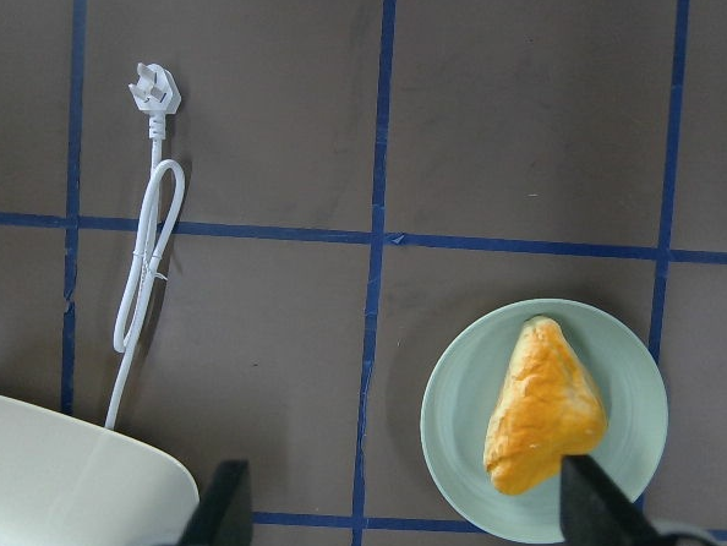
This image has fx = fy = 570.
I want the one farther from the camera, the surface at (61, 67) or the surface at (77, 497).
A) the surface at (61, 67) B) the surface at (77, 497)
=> A
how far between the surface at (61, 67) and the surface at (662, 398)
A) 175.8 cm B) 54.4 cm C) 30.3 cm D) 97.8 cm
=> B
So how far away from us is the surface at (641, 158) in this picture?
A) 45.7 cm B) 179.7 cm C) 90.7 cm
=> A
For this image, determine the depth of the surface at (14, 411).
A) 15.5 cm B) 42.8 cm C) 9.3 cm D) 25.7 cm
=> B
